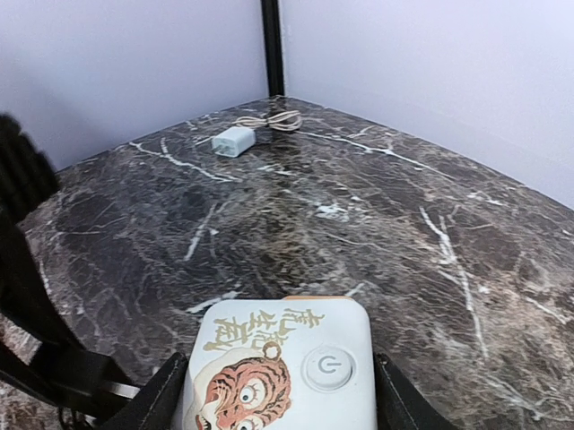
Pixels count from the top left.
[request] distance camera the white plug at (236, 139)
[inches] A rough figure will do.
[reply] approx. 16 inches
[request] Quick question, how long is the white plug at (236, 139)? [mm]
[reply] approx. 61 millimetres
